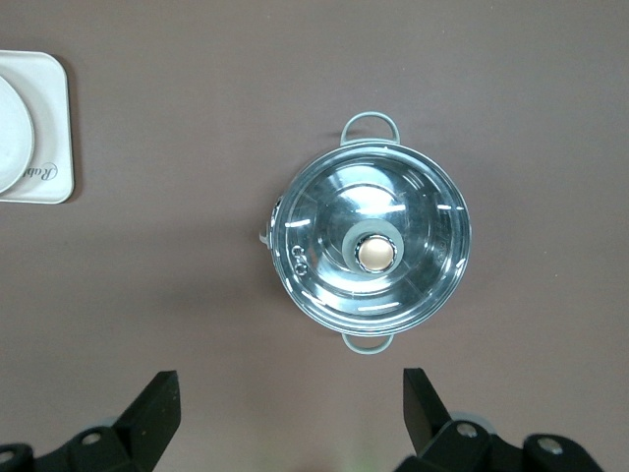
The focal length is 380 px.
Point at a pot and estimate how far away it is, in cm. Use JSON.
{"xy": [371, 247], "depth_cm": 40.9}
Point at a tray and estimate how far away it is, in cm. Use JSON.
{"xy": [43, 148], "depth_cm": 57.2}
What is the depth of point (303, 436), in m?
0.65
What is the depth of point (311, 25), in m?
0.54
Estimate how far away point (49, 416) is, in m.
0.65
